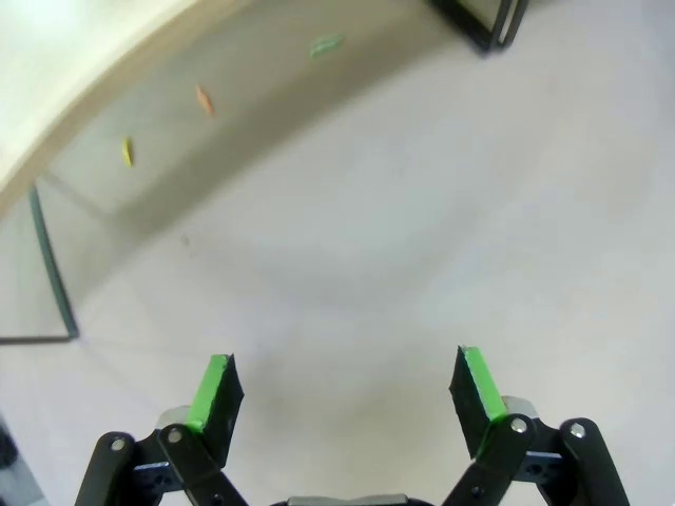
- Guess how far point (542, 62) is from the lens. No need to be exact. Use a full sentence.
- Point (542, 62) has a depth from the camera of 10 in.
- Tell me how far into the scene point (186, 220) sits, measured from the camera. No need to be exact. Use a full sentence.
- Point (186, 220) has a depth from the camera of 11 in.
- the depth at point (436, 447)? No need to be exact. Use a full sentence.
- Relative to the camera, point (436, 447) sits at a depth of 9 in.
